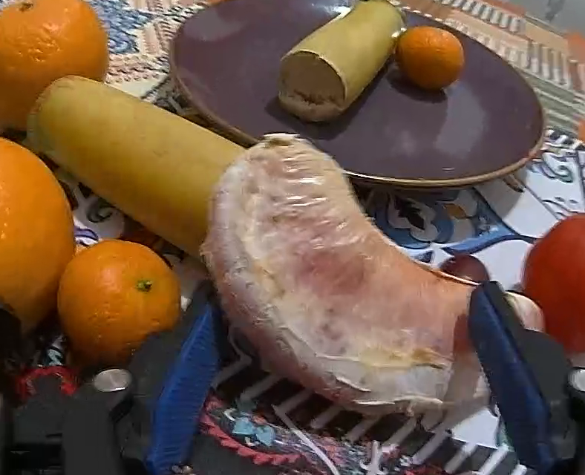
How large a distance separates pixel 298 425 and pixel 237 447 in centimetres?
1.8

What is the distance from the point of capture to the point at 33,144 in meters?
0.160

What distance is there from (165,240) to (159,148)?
3.4 cm

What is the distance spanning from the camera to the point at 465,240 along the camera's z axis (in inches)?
6.88

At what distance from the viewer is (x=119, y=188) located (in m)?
0.138

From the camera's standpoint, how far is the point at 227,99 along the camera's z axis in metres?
0.196

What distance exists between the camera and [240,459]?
108 millimetres

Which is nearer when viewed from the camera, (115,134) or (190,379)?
(190,379)

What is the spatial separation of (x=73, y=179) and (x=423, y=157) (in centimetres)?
14.4

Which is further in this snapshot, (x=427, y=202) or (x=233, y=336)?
(x=427, y=202)

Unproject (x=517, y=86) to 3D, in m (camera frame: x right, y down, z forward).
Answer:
(0.125, -0.083, 0.225)

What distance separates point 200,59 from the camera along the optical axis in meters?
0.208

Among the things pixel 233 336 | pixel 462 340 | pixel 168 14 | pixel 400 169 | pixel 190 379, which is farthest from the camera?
pixel 168 14

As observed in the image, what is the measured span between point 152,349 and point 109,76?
0.609 ft

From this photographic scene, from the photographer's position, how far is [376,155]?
0.186 metres

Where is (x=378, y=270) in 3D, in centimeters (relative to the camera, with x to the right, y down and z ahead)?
(2.1, 0.8, 11.1)

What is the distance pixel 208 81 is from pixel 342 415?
0.504ft

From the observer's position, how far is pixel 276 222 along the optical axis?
106 mm

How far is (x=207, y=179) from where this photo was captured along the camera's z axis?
0.413ft

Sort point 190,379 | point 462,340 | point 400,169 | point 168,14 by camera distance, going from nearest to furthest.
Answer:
point 190,379 → point 462,340 → point 400,169 → point 168,14

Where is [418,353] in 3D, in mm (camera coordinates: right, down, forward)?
(30, 29, 109)

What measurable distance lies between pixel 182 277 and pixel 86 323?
45 millimetres

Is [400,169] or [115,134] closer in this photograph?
[115,134]
